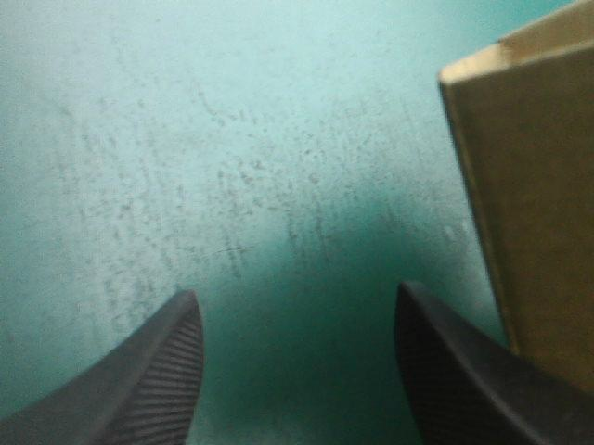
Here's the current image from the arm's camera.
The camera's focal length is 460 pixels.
The z-distance from the camera to the spot at [427, 409] is 98 mm.
Between the spot at [477, 409] and the spot at [432, 382], the object deeper in the scene is the spot at [432, 382].
In this image, the depth of the spot at [445, 354] is roughly 86 mm.
Depth-wise, of the spot at [406, 320] and the spot at [553, 388], the nearer is the spot at [553, 388].
The straight-line distance between the spot at [432, 382] and the spot at [427, 409] is 8 mm.
The 3D distance between the spot at [445, 354] and the spot at [553, 388] comes to 19 mm.
Measured in 3D, the distance from the spot at [406, 320] to the spot at [45, 410] is 75 mm.
The camera is separated from the spot at [45, 410] by 68 mm.
